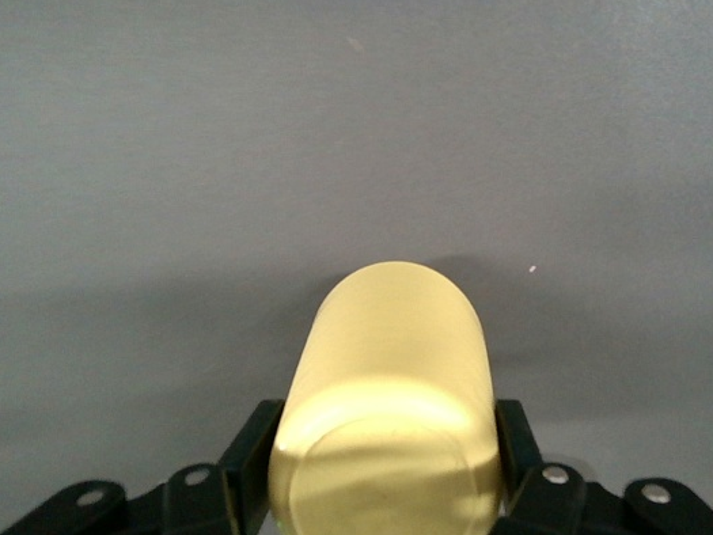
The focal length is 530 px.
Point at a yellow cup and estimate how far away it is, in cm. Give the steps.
Location: (385, 471)
Edge pixels: (283, 416), (493, 416)
Apparent size = 493 - 283 = 210 px
Physical size ~ 5.1 cm
Distance from the camera = focal length * physical size / apparent size = 530 * 5.1 / 210 = 12.9 cm
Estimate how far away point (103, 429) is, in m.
0.259
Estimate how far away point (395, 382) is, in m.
0.120
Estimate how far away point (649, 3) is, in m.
0.217
